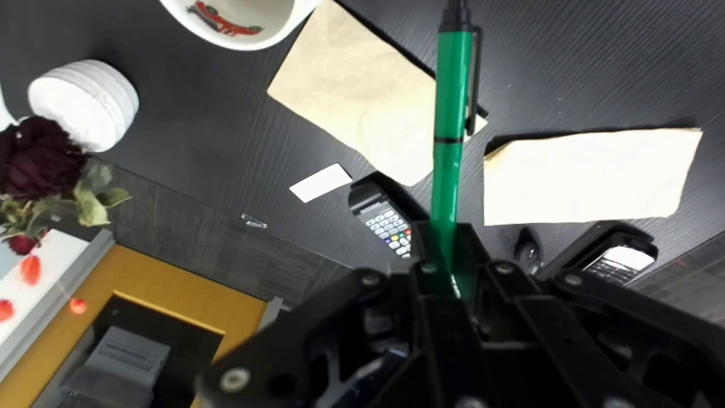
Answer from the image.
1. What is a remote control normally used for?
It is used to operate a device such as a television from a distance.
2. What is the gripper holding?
A green pen with a black clip
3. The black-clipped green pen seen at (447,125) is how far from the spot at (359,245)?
Around 36.5 centimetres.
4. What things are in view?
Green pen, remote controls, brown paper pieces, white card, white cup, dark red flower
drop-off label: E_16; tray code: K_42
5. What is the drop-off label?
E_16
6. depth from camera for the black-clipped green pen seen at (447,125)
Around 14.3 centimetres.
